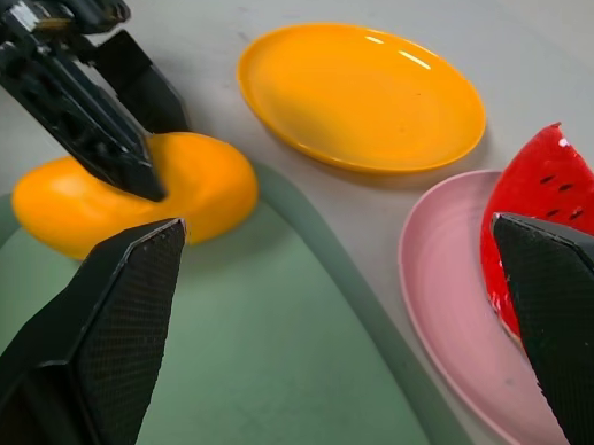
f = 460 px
From this vantage point, how far off is point (446, 132)?
Options: 189 mm | 340 mm
340 mm
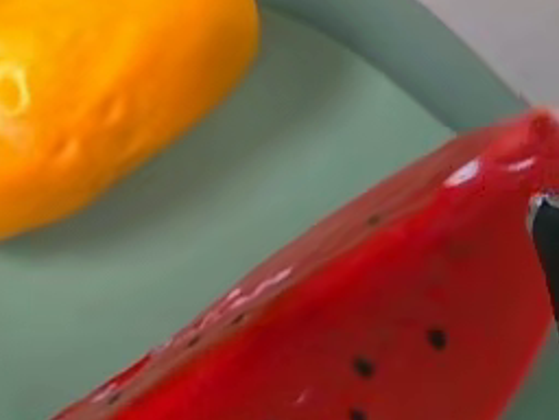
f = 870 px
From this vantage point, how far off is point (94, 110)?
Options: 130 mm | 91 mm | 184 mm | 64 mm
184 mm
